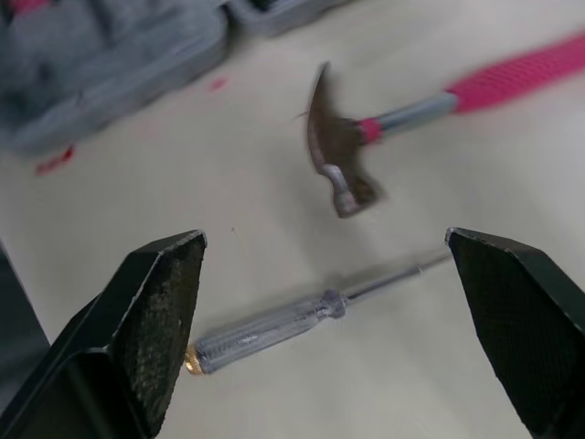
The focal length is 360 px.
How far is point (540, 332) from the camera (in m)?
0.063
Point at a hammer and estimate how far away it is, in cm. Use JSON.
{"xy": [335, 137], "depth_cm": 16.7}
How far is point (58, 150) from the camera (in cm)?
16.6
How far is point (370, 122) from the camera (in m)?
0.170
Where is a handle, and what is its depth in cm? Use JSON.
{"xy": [500, 82], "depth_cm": 17.4}
